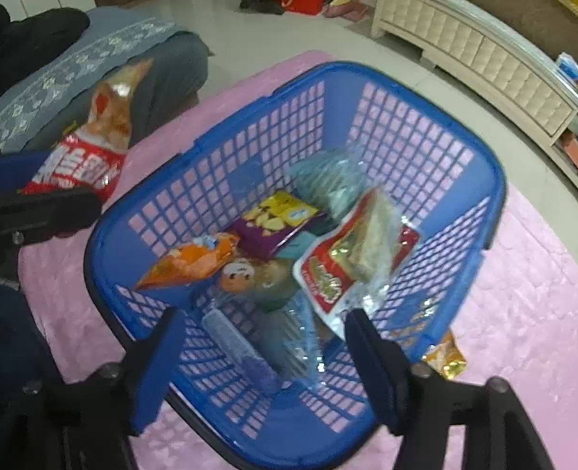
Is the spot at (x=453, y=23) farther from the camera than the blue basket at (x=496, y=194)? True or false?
true

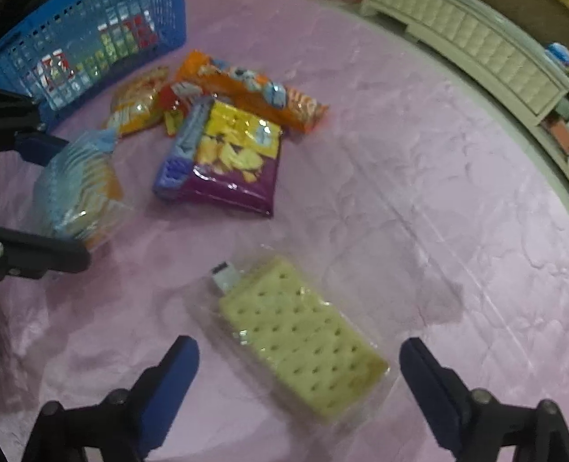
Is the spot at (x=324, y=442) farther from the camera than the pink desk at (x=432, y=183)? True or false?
false

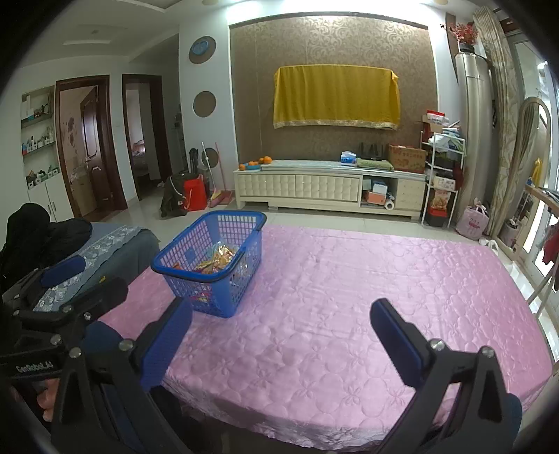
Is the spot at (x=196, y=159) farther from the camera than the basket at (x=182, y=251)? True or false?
true

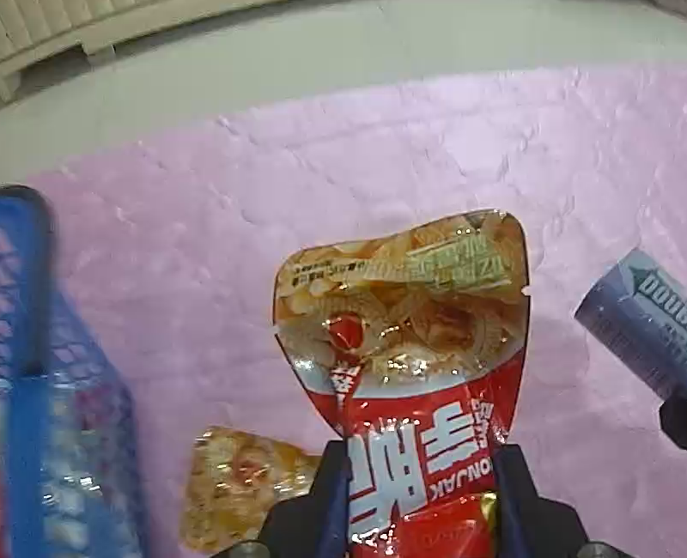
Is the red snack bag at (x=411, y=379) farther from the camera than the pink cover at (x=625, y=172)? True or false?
false

